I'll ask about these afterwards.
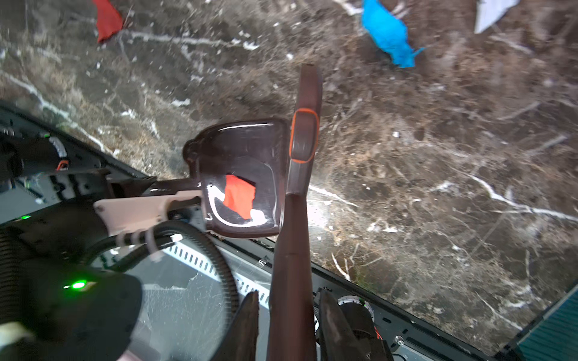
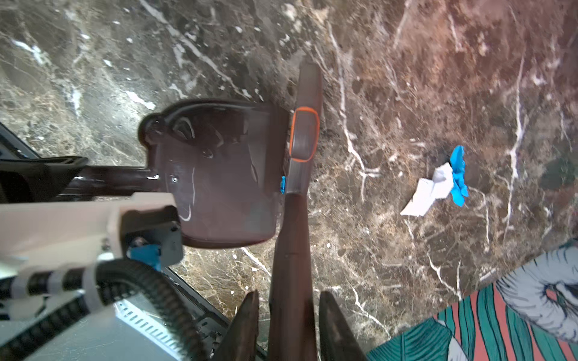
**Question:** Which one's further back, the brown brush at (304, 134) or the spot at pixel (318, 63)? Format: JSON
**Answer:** {"result": "spot at pixel (318, 63)"}

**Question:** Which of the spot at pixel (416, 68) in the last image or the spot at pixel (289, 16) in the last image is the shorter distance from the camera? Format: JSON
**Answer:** {"result": "spot at pixel (289, 16) in the last image"}

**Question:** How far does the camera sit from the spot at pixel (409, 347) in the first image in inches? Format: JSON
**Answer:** {"result_in": 14.1}

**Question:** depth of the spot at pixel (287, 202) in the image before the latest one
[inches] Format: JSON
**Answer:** {"result_in": 5.3}

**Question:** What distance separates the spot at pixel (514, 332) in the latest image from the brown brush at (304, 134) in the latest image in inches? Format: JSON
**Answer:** {"result_in": 25.0}

